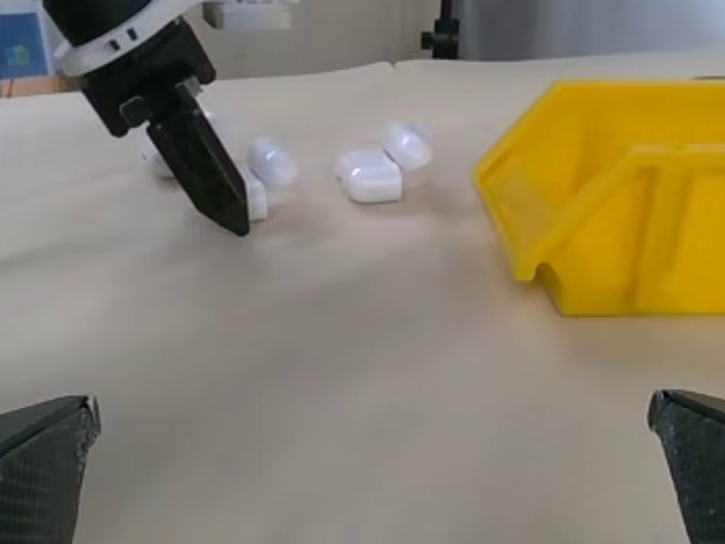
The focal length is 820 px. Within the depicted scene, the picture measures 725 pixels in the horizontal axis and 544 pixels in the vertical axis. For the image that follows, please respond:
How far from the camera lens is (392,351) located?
333 mm

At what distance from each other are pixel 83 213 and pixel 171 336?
154 millimetres

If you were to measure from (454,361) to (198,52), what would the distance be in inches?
7.60

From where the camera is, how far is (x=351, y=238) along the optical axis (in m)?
0.439

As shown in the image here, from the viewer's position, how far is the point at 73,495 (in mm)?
89

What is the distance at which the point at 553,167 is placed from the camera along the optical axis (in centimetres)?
45.2

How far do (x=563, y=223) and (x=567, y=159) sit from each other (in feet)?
0.405

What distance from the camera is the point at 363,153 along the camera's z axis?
0.494m

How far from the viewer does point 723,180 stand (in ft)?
1.108

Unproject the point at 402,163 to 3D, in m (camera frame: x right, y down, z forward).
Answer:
(0.023, -0.062, 0.483)

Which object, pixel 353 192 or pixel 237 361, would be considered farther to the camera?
pixel 353 192

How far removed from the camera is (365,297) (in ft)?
1.232

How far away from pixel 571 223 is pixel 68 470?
0.278 metres

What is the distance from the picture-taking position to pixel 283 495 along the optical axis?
0.822 feet

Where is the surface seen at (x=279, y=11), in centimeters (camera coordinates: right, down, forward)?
(-4.1, -12.6, 40.9)

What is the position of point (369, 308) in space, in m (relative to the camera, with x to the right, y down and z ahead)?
(0.003, 0.017, 0.367)

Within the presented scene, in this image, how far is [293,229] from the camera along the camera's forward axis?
446mm

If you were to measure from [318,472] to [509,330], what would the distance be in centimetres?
12.4

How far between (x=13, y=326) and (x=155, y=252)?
3.48 inches
